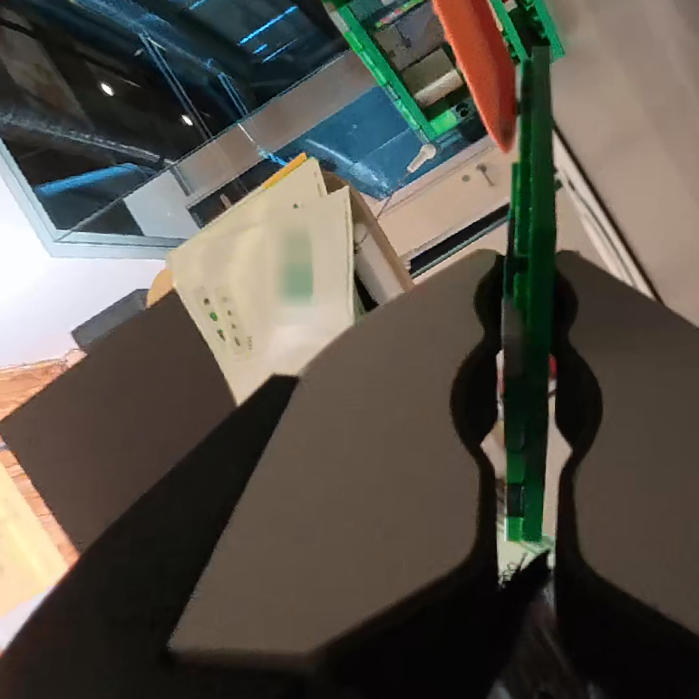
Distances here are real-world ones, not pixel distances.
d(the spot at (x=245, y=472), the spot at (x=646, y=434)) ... 1.8 inches
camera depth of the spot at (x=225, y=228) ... 23.7 inches
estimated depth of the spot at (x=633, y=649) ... 2.6 inches
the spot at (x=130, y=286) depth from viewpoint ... 156.1 inches
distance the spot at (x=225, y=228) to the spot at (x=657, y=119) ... 18.0 inches
